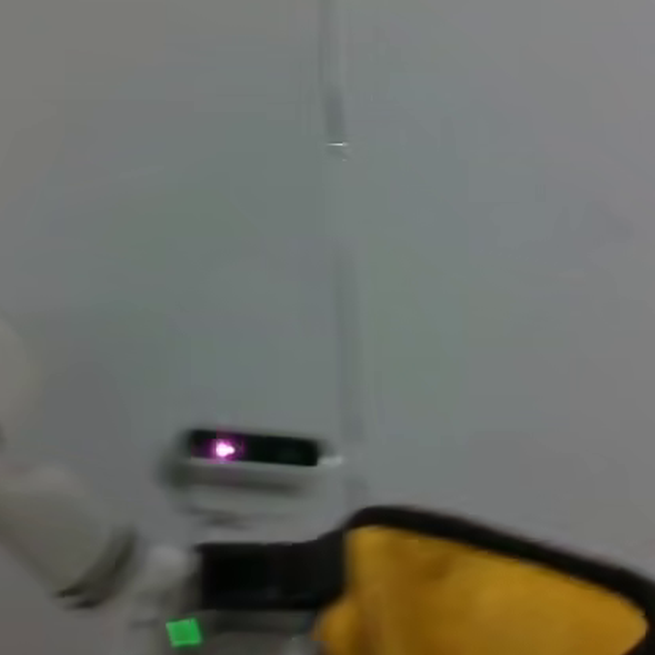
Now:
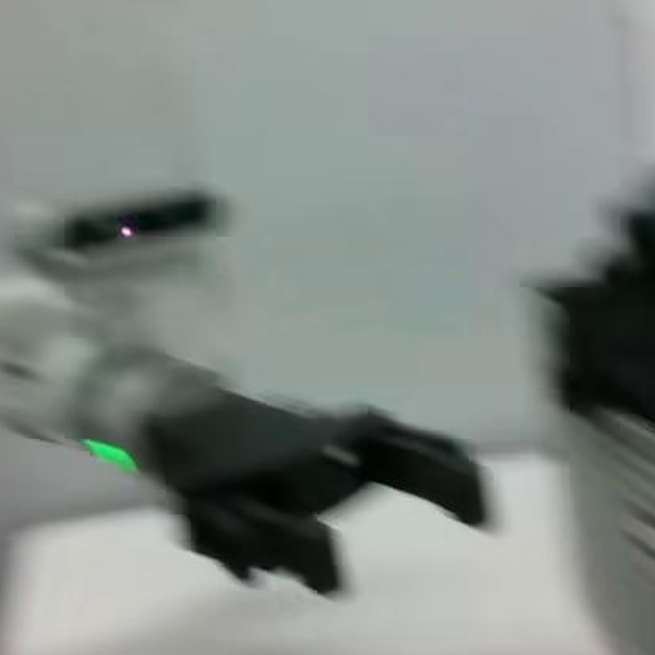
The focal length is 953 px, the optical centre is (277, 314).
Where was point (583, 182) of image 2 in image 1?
out of view
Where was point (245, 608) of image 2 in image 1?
out of view
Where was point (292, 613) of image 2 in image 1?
out of view
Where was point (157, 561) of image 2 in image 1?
out of view
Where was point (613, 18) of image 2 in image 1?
out of view
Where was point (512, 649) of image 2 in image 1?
out of view
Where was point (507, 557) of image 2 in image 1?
out of view
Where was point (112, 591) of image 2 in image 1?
out of view
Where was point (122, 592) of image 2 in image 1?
out of view
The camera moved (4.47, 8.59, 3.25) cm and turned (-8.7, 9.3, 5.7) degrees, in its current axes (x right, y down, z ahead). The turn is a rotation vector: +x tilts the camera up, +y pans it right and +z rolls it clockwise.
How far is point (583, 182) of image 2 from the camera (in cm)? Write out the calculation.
Same point in image 1: out of view, so can't triangulate
Depth by eye ≈ 75.5 cm
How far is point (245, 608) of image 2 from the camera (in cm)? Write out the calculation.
Same point in image 1: out of view, so can't triangulate
Depth by eye ≈ 60.6 cm
